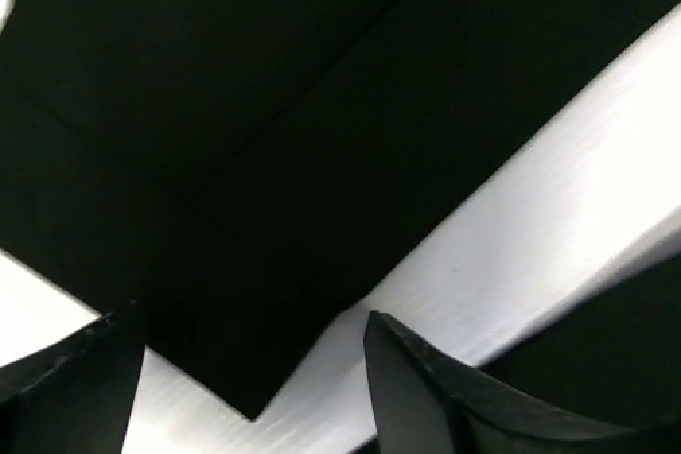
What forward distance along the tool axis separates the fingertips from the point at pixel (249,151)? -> 3.1 cm
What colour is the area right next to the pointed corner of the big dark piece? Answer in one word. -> White
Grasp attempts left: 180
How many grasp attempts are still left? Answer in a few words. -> 180 grasp attempts
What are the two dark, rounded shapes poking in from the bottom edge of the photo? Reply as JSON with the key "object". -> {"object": "gripper fingers"}
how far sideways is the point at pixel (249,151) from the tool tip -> Left 0.1 cm
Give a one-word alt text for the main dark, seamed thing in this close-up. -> Fabric
